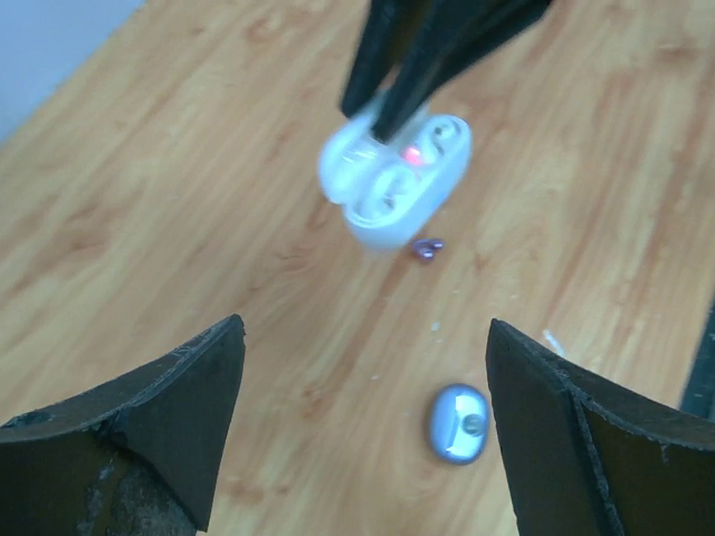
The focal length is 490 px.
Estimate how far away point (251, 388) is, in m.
0.416
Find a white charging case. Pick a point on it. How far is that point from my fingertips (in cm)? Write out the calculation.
Where the fingertips would meet: pixel (363, 329), depth ≈ 14.9 cm
White charging case: pixel (390, 183), depth ≈ 17.9 cm
Forward = object depth - fingertip depth = 17.9 - 14.9 = 3.0 cm
Right of the fingertips ≈ 1.0 cm
Down from the fingertips ≈ -5.0 cm
Total distance = sqrt(forward^2 + right^2 + down^2) = sqrt(3.0^2 + 1.0^2 + (-5.0)^2) = 5.9 cm
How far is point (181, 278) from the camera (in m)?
0.453
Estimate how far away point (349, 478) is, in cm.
38.9
